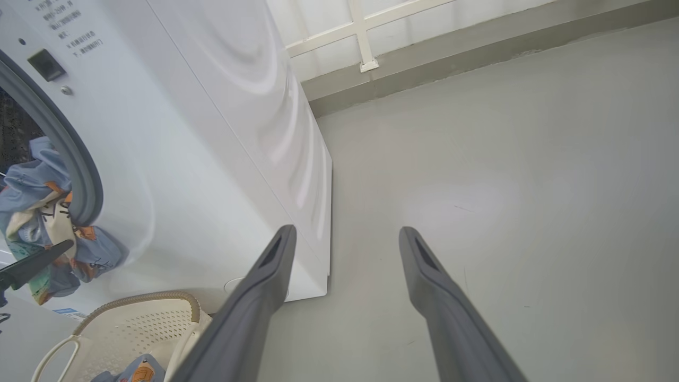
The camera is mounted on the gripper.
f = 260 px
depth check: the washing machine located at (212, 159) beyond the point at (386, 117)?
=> no
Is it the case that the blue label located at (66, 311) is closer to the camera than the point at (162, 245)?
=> no
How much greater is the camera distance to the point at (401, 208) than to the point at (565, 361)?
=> 9.9 inches
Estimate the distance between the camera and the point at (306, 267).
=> 15.4 inches
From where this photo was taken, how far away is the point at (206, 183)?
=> 10.6 inches
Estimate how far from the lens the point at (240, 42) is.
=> 13.5 inches
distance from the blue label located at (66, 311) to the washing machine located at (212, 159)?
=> 22.0 inches
